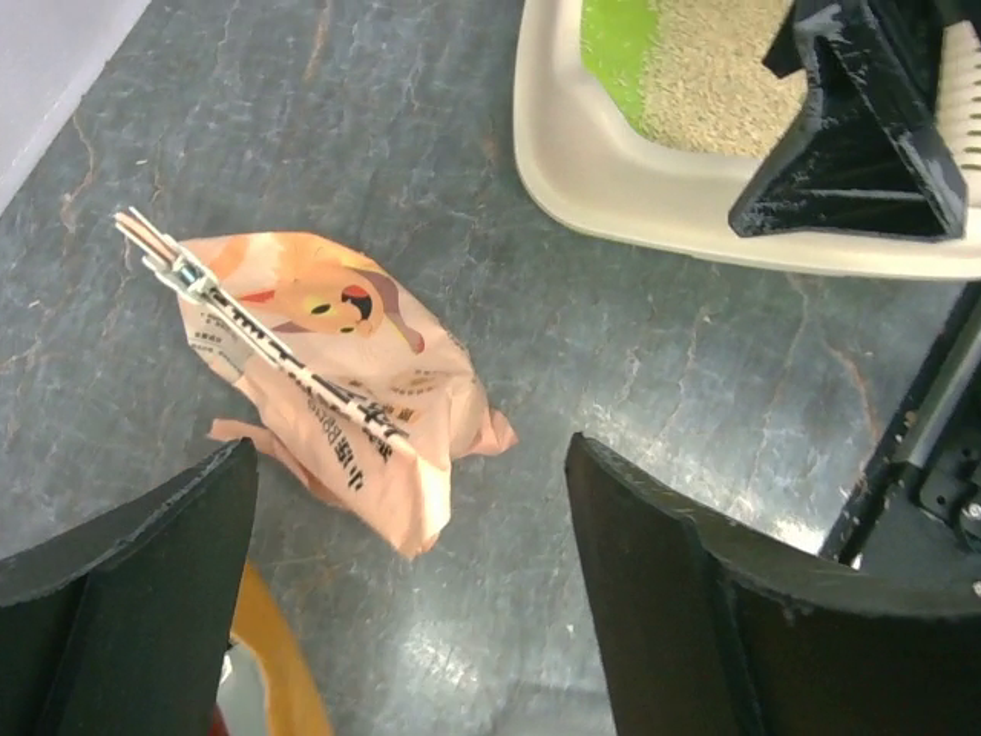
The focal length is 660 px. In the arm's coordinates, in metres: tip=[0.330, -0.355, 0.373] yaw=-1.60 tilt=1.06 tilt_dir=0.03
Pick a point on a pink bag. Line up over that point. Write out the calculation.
Pink bag: pixel (334, 368)
Where the gripper would land: (450, 474)
Error right in the picture ≈ -0.069 m
Error up in the picture ≈ 0.063 m
Picture right, in the arm's axes = (cos(yaw), sin(yaw)) = (cos(-1.60), sin(-1.60)) = (-0.029, -1.000)
Picture up, in the arm's axes = (-sin(yaw), cos(yaw)) = (1.000, -0.029)
Move = error right × picture right + error up × picture up = -0.069 × (-0.029, -1.000) + 0.063 × (1.000, -0.029) = (0.065, 0.067) m
Target = tip + move = (0.330, -0.355) + (0.065, 0.067) = (0.395, -0.288) m
Distance to move = √(0.065² + 0.067²) = 0.093 m
Lined up to begin with (within 0.02 m)? 0.093 ≥ 0.02, so no
